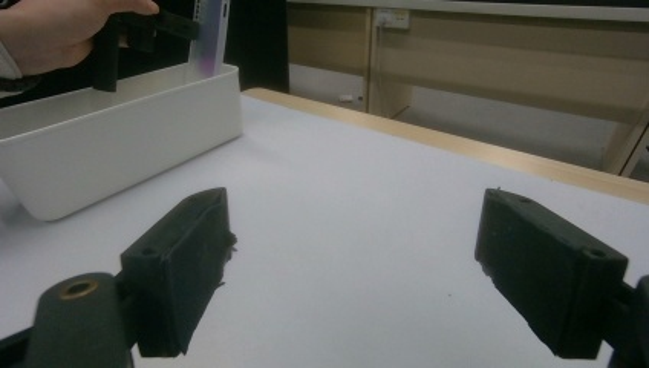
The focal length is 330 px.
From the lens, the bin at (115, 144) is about 14 inches away.
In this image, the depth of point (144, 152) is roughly 15 inches.
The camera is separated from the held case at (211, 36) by 17 inches.
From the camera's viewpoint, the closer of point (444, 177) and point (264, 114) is point (444, 177).
